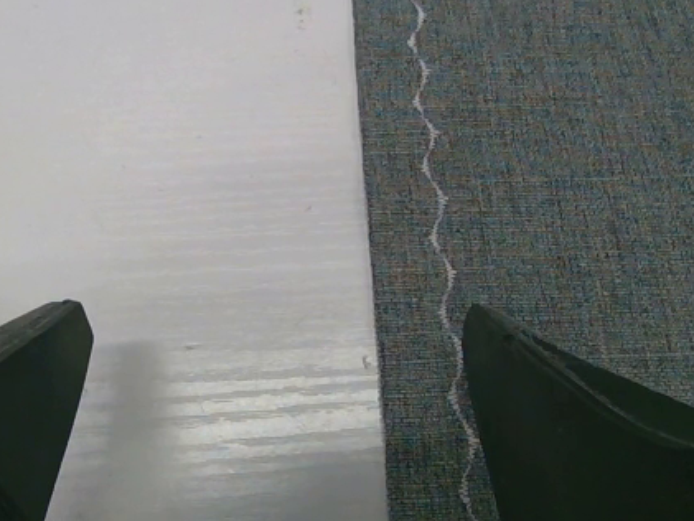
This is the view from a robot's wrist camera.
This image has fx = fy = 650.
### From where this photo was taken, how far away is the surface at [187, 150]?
Along the camera's viewing axis, the surface at [187, 150] is 20.4cm out.

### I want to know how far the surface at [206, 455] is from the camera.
The distance from the camera to the surface at [206, 455] is 17.6cm.

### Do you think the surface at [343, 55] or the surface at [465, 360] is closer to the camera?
Of the surface at [343, 55] and the surface at [465, 360], the shallower in depth is the surface at [465, 360].

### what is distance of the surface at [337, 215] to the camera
The estimated depth of the surface at [337, 215] from the camera is 19.9cm.

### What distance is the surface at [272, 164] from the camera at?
The surface at [272, 164] is at a depth of 20.4cm.

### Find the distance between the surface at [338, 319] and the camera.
In this image, the depth of the surface at [338, 319] is roughly 18.9cm.

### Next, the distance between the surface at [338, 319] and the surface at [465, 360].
Taking depth into account, the surface at [338, 319] and the surface at [465, 360] are 4.3cm apart.

